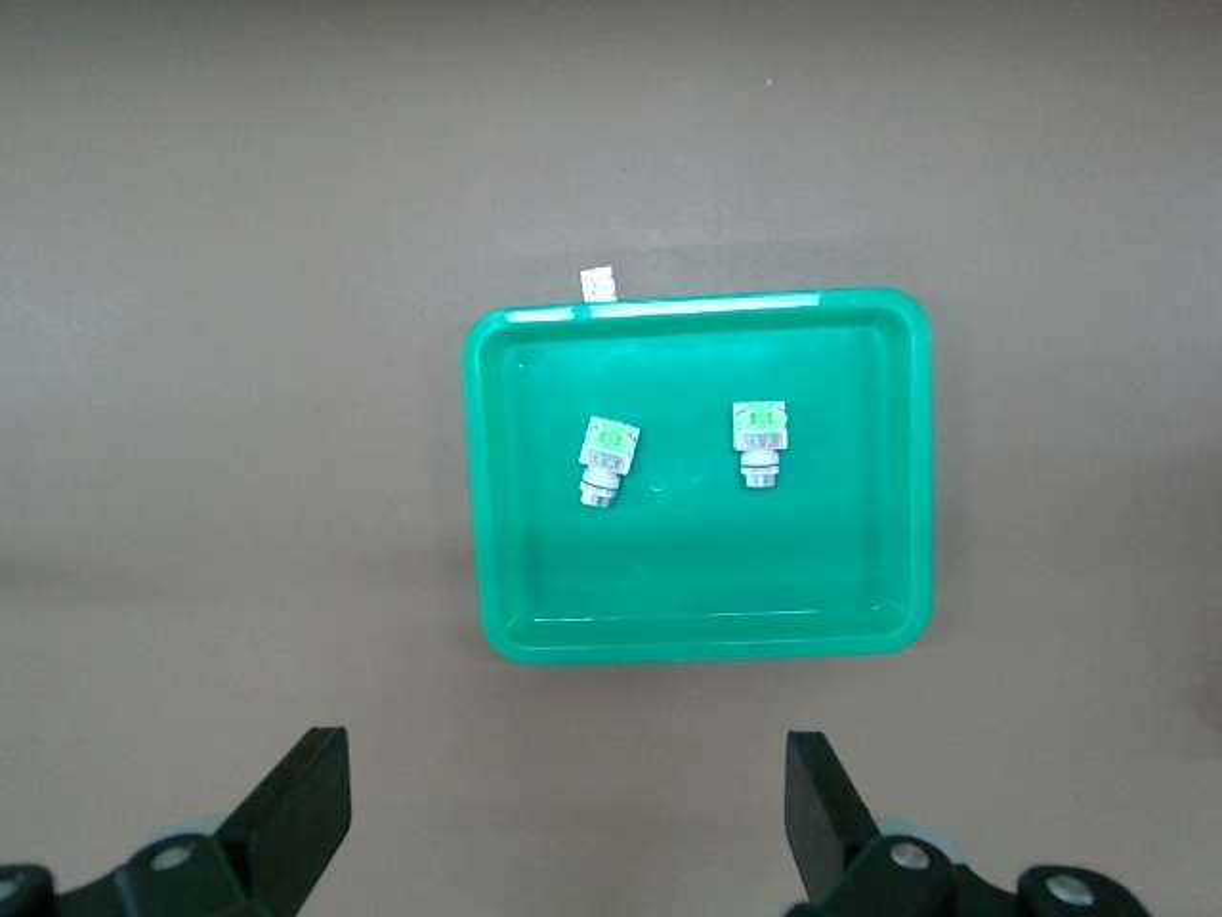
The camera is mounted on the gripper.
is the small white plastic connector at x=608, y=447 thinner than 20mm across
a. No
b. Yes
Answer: a
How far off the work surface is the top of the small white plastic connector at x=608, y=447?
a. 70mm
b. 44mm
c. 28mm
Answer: c
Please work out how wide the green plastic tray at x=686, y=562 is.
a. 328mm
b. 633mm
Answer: a
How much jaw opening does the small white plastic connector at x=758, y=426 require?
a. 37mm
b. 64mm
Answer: a
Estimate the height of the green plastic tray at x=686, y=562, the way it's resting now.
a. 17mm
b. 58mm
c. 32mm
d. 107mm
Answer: c
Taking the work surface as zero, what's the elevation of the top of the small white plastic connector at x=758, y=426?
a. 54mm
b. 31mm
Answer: b
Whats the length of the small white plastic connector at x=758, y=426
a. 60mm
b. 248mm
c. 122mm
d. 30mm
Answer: a
